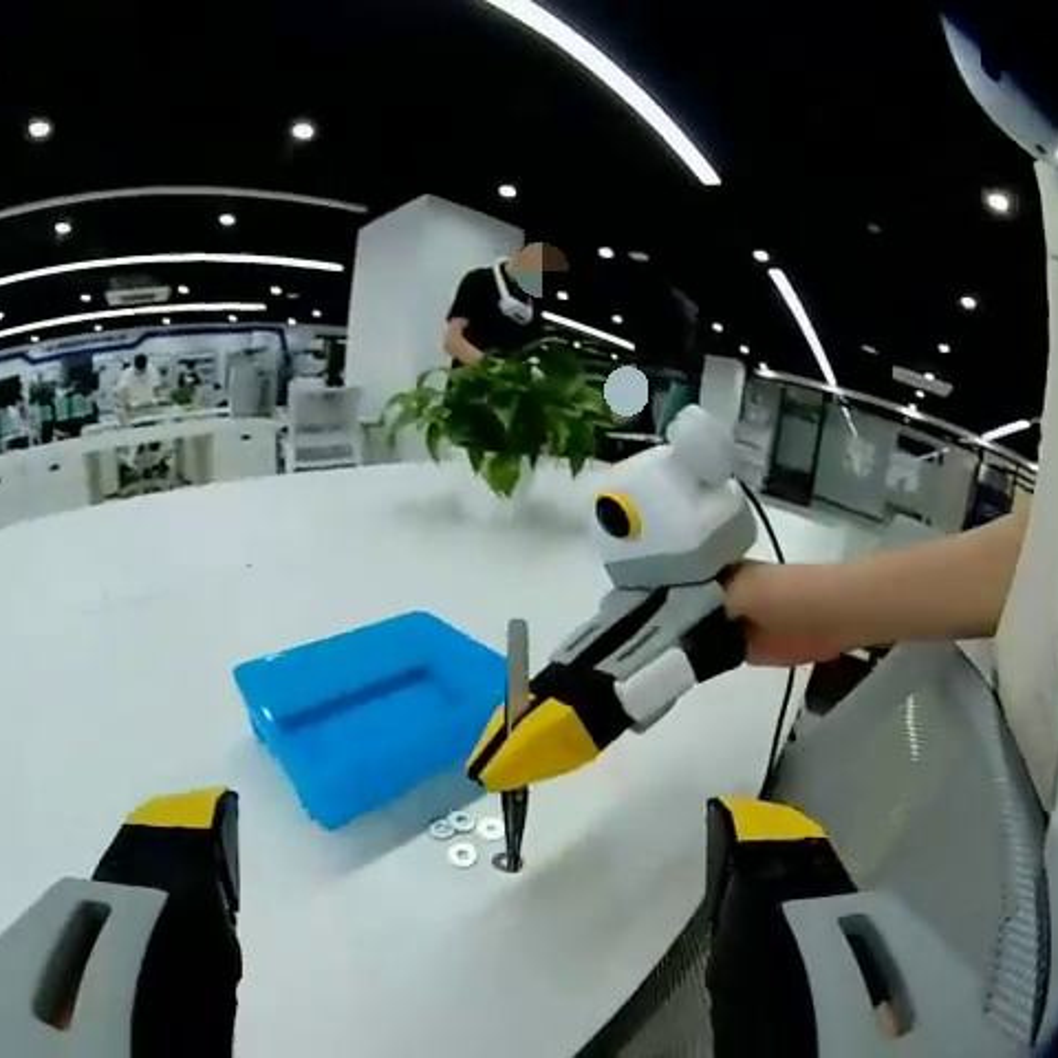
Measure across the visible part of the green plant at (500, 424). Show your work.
Actual size ≈ 32.4 cm
Endpoints: (428, 444), (603, 397)
Size in the image = √((603 − 428)² + (444 − 397)²) = 181 px
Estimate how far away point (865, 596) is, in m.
0.17
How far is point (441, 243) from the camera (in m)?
2.56
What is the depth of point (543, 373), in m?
0.71
